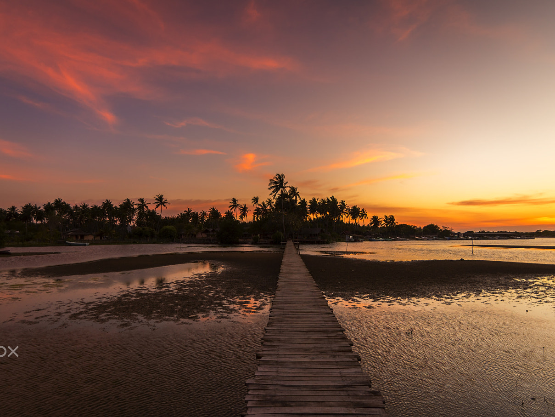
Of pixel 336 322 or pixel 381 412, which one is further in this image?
pixel 336 322

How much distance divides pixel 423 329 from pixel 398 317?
5.73 feet

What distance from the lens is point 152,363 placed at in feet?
31.2

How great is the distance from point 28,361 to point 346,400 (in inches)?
405

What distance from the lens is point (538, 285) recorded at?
79.1 feet

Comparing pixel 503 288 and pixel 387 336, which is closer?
pixel 387 336

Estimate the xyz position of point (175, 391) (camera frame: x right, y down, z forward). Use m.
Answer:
(-2.76, 4.93, 7.88)

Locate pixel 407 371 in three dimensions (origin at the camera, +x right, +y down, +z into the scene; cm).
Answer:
(406, 510, 931)

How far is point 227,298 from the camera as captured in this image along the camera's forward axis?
60.7ft

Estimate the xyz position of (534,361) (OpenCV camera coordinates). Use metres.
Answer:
(8.65, 5.18, 10.14)

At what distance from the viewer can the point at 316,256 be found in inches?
1907

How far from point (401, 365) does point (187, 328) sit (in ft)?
28.2

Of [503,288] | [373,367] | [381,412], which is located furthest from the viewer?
[503,288]

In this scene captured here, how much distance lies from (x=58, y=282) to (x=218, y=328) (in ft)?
62.2

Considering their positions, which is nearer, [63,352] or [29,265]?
[63,352]

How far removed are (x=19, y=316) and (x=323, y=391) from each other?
1587cm

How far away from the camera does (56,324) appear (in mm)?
13092

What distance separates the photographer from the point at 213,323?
13.5 metres

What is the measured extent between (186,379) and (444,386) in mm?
7370

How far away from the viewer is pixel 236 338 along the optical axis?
1177 cm

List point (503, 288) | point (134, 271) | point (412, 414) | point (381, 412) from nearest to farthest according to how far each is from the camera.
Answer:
point (381, 412), point (412, 414), point (503, 288), point (134, 271)

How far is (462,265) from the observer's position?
120ft

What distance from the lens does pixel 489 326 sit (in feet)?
45.0
